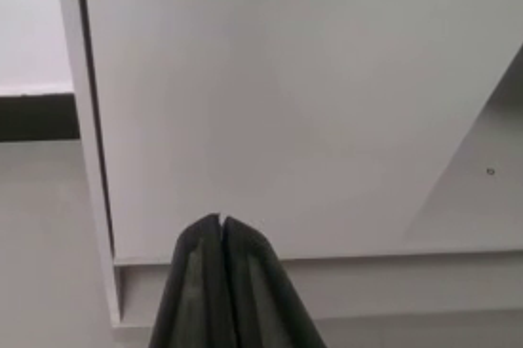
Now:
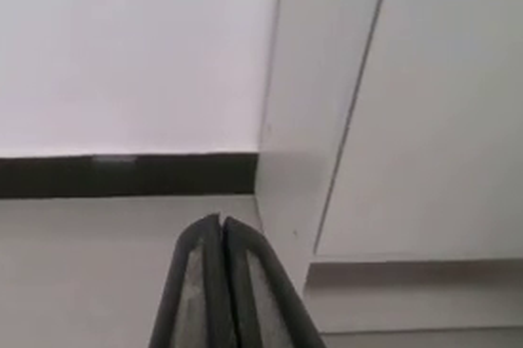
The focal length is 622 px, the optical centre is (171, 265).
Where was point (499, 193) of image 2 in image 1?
[329, 188]
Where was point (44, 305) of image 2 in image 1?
out of view
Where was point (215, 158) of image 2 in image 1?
[52, 102]
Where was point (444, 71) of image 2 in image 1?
[204, 49]
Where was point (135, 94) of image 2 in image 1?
out of view
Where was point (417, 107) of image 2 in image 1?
[181, 94]
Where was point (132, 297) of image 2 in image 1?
out of view
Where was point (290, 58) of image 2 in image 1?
out of view
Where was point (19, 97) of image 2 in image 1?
out of view
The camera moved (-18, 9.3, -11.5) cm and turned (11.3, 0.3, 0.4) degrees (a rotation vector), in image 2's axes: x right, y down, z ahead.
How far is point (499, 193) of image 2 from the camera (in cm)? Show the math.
Match in image 1: (329, 188)
Lens distortion: small
Corrected for the turn = (329, 188) rotated by (-11.3, -0.3, -0.4) degrees = (325, 310)
Shift in x = 325 - 499 = -174 px
Pixels from centre = 325 - 171 = 154 px
Depth = (focal length * move right - pixels from centre * move ahead) / shift = (622 * (-18) - 154 * (-11.5)) / (-174) = (-11196 - (-1771)) / (-174) = -9425 / (-174) = 54.2 cm
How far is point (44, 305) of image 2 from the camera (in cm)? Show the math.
Match in image 1: out of view, so can't triangulate
Estimated depth ~ 68.2 cm
